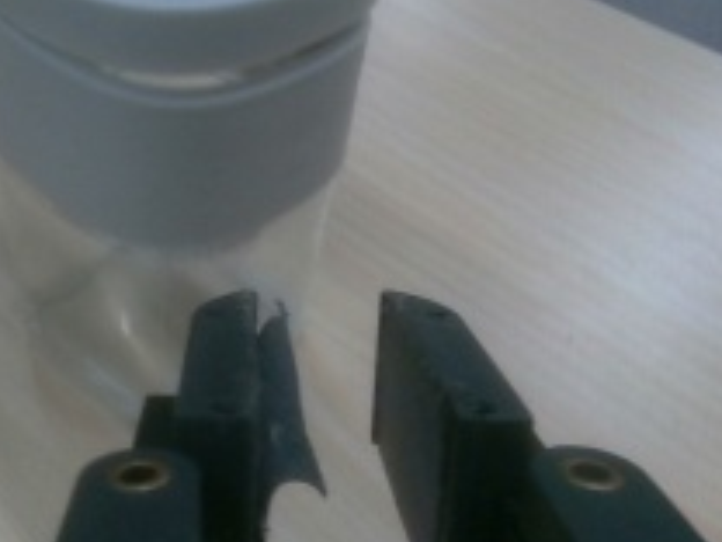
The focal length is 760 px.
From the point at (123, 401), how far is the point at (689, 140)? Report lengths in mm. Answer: 295
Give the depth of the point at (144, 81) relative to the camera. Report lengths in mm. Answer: 134
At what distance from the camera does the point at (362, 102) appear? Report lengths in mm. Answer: 347
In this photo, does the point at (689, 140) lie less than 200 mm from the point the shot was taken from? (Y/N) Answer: N.
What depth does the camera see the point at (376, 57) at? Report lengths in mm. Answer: 380
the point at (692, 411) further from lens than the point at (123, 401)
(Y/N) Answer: Y.
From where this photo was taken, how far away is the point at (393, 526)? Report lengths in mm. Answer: 196
